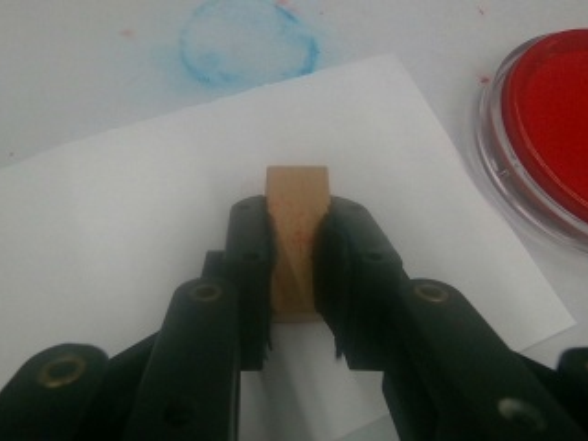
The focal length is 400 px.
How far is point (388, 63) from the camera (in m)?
0.142
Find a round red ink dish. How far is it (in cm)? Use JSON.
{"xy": [565, 124], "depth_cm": 12.2}
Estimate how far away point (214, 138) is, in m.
0.125
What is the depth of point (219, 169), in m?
0.121
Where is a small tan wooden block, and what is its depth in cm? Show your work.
Location: (296, 184)
Endpoints: (298, 168), (298, 320)
Span in the image = 320 - 168 = 152 px
Real span ≈ 3.6 cm
Depth = focal length · real span / span in the image = 400 · 3.6 / 152 = 9.5 cm
